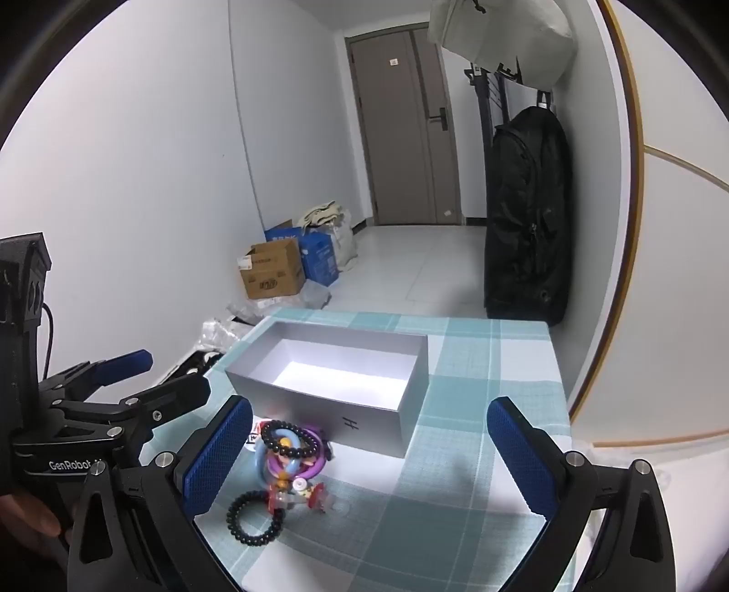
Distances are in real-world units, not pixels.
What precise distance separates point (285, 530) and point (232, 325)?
3.566ft

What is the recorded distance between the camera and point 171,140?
2.476 feet

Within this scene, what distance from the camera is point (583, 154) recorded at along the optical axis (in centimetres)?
28.2

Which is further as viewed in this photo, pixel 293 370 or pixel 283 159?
pixel 283 159

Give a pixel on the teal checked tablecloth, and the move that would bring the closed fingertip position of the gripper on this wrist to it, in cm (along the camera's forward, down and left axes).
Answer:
(478, 365), offset (16.8, 1.9, -12.0)

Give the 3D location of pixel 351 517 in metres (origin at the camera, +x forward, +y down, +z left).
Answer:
(0.171, 0.150, 0.014)

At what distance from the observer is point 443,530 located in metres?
0.15

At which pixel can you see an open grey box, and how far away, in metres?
[346,421], 0.209 metres

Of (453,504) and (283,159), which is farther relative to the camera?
(283,159)

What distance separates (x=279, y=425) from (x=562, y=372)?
1.597ft

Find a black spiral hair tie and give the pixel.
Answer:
[254,518]

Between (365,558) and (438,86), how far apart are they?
266.9 centimetres

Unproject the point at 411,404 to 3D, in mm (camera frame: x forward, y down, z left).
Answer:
(215, 70, -32)

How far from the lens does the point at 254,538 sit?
0.15 metres

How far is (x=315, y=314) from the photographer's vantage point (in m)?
0.45

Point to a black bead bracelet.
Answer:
[292, 439]

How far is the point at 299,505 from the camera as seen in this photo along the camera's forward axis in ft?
0.60

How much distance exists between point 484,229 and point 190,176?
2.15 m

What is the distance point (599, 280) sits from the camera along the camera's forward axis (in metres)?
0.30

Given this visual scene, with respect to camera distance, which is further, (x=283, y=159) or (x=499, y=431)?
(x=283, y=159)

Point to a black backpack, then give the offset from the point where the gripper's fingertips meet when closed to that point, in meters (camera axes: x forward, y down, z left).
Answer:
[529, 214], offset (0.246, -0.199, -0.252)

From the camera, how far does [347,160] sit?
7.099ft

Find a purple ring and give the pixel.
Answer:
(319, 464)
